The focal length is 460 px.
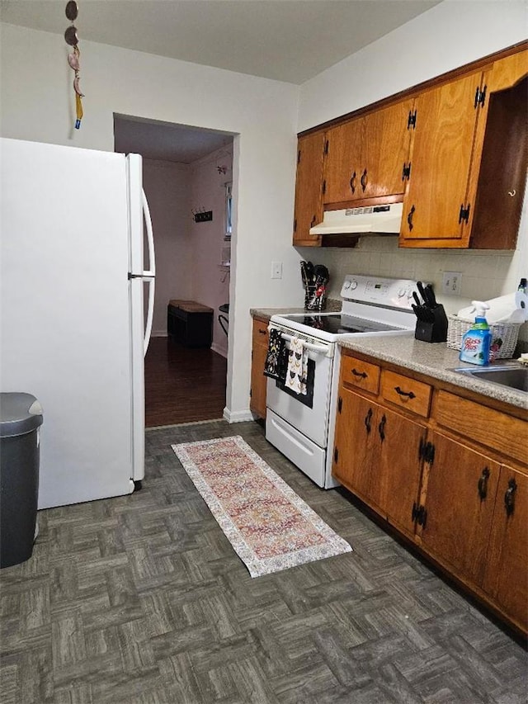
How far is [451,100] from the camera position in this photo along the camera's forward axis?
220cm

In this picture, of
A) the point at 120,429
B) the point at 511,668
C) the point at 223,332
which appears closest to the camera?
the point at 511,668

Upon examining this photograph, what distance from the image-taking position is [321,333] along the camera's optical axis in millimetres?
2535

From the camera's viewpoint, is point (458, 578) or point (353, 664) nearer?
point (353, 664)

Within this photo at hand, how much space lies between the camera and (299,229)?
11.6 ft

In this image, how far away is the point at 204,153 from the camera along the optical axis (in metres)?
6.05

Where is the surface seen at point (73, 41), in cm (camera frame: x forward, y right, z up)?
(235, -97, 158)

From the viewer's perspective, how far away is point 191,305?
21.4ft

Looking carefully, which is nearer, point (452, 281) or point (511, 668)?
point (511, 668)

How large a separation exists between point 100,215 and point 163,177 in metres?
4.93

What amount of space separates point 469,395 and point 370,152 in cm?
171

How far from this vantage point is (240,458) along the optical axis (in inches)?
118

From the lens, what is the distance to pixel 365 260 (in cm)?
329

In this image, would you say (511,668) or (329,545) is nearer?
(511,668)

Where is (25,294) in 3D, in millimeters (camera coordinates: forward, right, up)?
(2123, -1101, 266)

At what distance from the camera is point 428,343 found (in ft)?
7.88

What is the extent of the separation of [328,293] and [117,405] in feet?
6.46

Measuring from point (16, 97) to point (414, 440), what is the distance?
2.88m

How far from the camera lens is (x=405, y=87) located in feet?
8.23

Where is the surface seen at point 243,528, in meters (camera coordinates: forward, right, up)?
(2.25, -0.10, -0.86)

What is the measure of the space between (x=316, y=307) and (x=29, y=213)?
2.15 m

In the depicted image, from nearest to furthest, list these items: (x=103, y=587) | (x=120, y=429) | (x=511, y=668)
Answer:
(x=511, y=668)
(x=103, y=587)
(x=120, y=429)

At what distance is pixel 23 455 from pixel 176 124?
2346 mm
